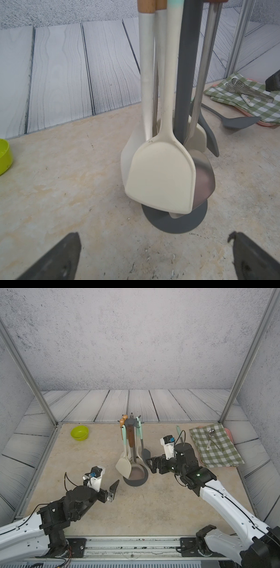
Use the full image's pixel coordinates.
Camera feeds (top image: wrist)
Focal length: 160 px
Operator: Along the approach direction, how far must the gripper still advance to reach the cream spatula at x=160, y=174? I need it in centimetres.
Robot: Measured along the approach axis, the fingertips are short of the cream spatula at x=160, y=174 by 10.5 centimeters.
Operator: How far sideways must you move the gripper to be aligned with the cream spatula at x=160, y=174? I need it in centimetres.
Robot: The left/right gap between the gripper fingers and the cream spatula at x=160, y=174 measures 1.3 centimeters to the right.
